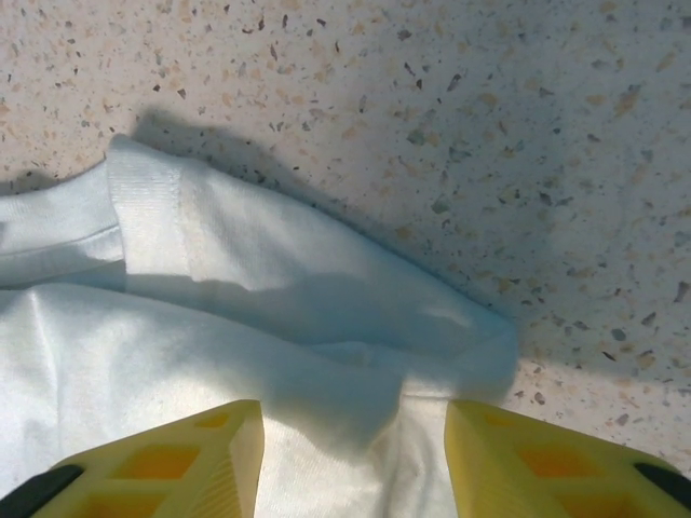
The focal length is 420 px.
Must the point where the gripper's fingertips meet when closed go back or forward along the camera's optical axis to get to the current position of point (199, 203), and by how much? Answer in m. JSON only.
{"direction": "forward", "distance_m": 0.019}

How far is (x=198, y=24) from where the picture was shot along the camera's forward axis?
109 millimetres

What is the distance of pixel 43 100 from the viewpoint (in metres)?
0.130

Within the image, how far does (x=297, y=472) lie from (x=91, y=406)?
69mm

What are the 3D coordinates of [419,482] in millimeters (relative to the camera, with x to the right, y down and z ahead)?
(19, 57, 110)

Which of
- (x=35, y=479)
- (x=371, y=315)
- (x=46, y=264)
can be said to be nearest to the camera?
(x=35, y=479)

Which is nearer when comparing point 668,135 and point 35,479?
point 35,479

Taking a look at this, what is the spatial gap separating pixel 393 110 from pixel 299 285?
0.050m

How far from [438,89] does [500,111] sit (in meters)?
0.015

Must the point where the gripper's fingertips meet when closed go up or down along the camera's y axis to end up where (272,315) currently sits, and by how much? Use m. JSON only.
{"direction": "up", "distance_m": 0.020}

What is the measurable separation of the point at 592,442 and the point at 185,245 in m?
0.103

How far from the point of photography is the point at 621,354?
9.8 cm

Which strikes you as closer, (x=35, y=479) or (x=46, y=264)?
(x=35, y=479)

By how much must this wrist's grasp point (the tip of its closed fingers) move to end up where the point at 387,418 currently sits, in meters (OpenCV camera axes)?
(0.008, 0.002, 0.006)

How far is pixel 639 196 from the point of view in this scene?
8.9 cm

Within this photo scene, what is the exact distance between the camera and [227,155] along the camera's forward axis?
0.116m

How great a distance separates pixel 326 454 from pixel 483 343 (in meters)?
0.046

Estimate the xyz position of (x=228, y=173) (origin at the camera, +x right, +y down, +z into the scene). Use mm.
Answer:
(-33, -25, 117)

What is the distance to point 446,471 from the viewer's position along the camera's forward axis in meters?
0.108

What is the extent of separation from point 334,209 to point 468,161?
0.035 metres

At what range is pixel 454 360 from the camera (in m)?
0.103

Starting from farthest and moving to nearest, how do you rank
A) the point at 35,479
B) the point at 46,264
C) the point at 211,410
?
the point at 46,264, the point at 211,410, the point at 35,479

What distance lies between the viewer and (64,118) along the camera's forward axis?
0.424 feet

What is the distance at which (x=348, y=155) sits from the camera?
0.106 meters

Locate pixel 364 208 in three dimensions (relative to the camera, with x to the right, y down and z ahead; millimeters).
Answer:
(4, -14, 108)

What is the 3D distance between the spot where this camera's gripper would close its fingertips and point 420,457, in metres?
0.027
